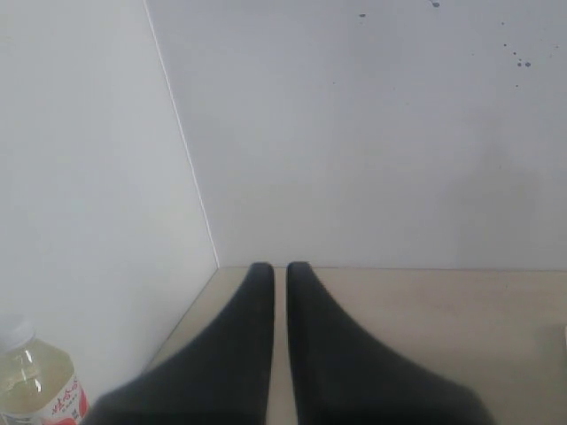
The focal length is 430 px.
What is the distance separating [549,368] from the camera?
0.516 meters

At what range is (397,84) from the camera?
2.001 ft

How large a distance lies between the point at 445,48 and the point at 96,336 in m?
0.564

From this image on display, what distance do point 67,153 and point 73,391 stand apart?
0.813ft

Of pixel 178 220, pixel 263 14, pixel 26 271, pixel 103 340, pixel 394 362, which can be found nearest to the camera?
pixel 394 362

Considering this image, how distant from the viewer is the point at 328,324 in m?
0.079

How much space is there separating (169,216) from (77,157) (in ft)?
0.674

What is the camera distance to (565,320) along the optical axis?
582mm

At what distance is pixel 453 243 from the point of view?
2.274 ft

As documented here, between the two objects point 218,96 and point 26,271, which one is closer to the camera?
point 26,271

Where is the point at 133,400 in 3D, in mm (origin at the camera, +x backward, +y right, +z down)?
(-54, -18, 25)

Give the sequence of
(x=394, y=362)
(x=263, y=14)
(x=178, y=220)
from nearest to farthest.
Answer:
(x=394, y=362), (x=263, y=14), (x=178, y=220)

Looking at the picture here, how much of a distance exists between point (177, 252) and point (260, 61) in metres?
0.325

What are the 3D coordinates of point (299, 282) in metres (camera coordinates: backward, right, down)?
(-0.099, 0.004, 0.020)

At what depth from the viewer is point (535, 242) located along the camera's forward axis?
656mm

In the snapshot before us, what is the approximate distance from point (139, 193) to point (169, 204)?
0.080 m

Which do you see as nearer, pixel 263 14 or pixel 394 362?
pixel 394 362

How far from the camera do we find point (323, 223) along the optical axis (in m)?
0.739

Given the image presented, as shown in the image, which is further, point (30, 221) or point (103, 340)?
point (103, 340)

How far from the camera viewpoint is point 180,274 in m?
0.705

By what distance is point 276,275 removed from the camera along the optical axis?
2.579ft

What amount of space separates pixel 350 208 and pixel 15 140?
475 mm

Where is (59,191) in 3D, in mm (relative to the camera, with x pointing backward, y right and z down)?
(-471, -238, -1)
